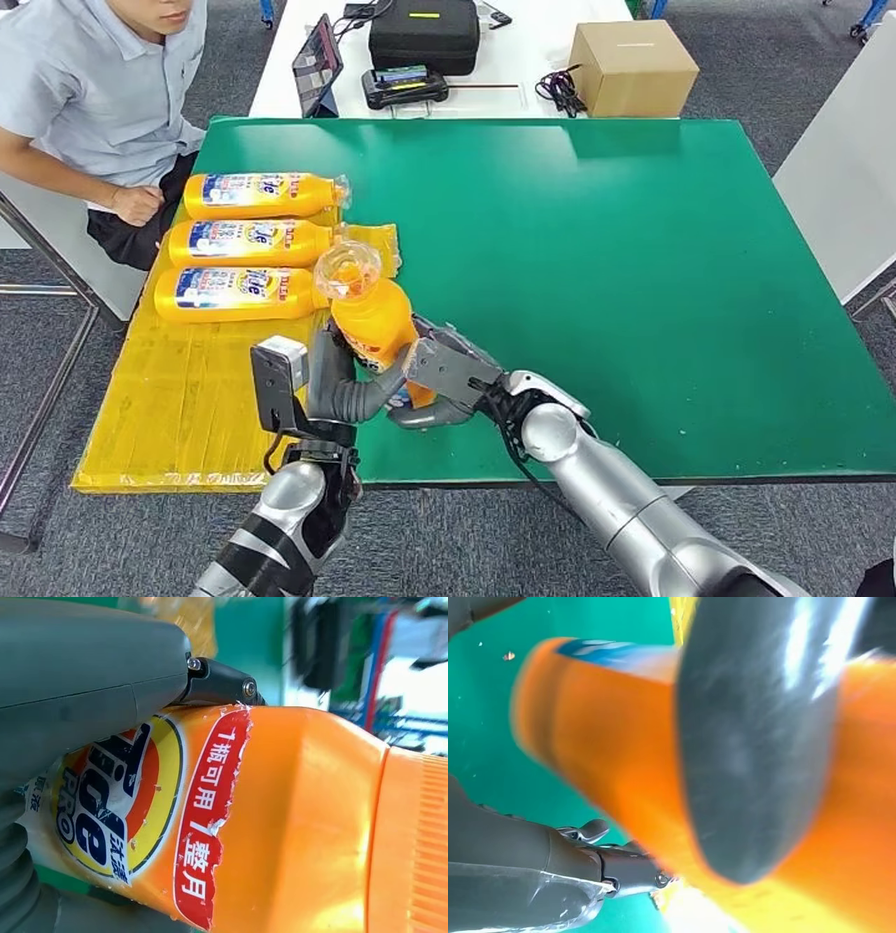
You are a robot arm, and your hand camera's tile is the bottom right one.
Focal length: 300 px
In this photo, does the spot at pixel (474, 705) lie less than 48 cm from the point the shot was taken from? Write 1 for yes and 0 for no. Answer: 1
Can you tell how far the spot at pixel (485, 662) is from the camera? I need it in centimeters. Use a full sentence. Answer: From where the picture was taken, the spot at pixel (485, 662) is about 21.0 cm away.
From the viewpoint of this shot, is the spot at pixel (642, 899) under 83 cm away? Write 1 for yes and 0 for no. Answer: 1
